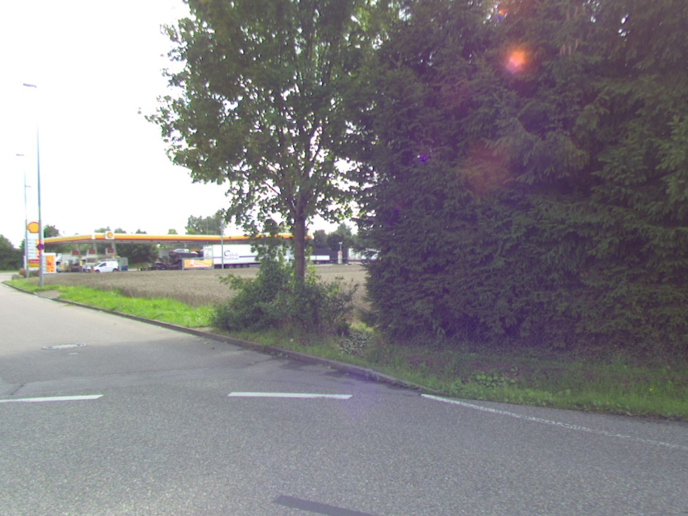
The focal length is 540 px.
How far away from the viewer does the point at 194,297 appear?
60.0 feet

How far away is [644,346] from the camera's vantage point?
753cm

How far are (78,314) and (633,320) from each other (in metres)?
18.6

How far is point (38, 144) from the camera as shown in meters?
33.2

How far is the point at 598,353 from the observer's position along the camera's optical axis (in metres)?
7.77

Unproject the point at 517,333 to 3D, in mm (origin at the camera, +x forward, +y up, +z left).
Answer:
(8789, -1212, -2873)

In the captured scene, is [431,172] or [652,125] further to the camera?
[431,172]

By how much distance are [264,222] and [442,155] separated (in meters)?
5.78

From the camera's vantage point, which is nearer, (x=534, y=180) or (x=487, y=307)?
(x=534, y=180)

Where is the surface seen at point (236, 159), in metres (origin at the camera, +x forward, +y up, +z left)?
(11.29, 2.00, 2.24)

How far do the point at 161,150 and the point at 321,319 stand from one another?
5.59m

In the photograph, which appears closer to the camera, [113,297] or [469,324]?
[469,324]

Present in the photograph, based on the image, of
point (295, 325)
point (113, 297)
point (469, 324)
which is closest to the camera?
point (469, 324)

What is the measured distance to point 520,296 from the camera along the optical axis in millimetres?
8261

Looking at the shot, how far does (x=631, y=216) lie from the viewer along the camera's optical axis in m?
6.99

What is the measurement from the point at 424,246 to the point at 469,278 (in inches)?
34.2

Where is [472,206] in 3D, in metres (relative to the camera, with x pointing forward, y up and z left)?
(8.29, 0.78, -2.00)

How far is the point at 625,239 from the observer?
7.20 metres

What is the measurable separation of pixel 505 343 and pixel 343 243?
3.22m

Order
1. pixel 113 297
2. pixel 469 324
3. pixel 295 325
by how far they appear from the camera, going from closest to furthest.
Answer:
1. pixel 469 324
2. pixel 295 325
3. pixel 113 297

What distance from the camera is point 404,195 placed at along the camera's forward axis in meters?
8.60

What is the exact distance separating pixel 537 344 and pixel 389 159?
12.2 feet

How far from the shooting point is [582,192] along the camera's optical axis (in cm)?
770
